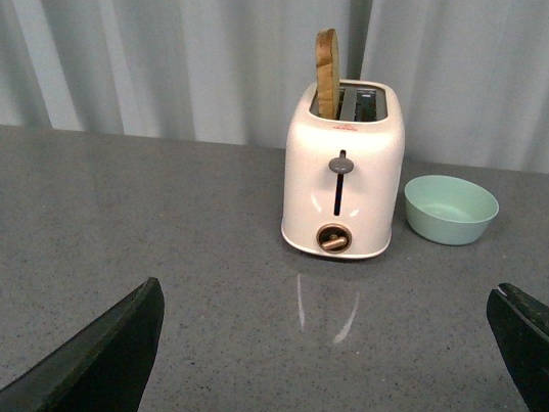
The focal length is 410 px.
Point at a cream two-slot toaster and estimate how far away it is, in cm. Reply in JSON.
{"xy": [344, 162], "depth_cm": 39.0}
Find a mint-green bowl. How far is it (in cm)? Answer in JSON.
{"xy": [451, 211], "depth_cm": 58.2}
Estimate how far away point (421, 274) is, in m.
0.470
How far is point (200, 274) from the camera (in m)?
0.464
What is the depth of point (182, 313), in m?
0.413
